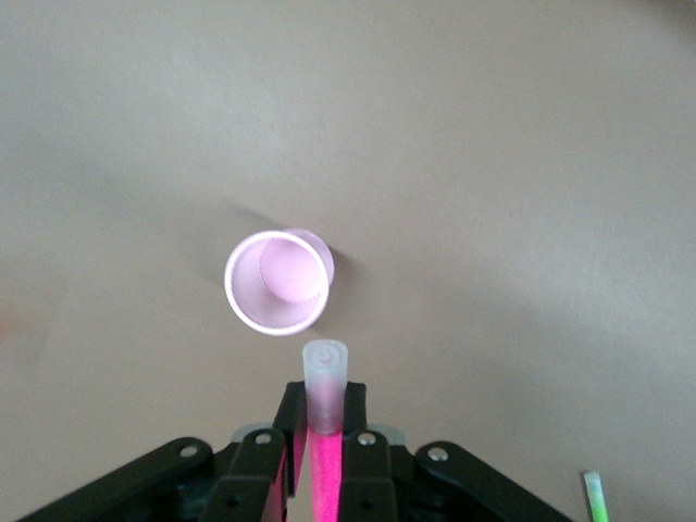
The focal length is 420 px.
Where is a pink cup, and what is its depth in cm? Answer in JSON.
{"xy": [278, 272], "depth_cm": 45.5}
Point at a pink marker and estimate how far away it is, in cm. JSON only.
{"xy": [324, 358], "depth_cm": 14.4}
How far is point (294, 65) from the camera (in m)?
0.429
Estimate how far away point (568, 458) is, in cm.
47.4
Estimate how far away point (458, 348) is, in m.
0.463
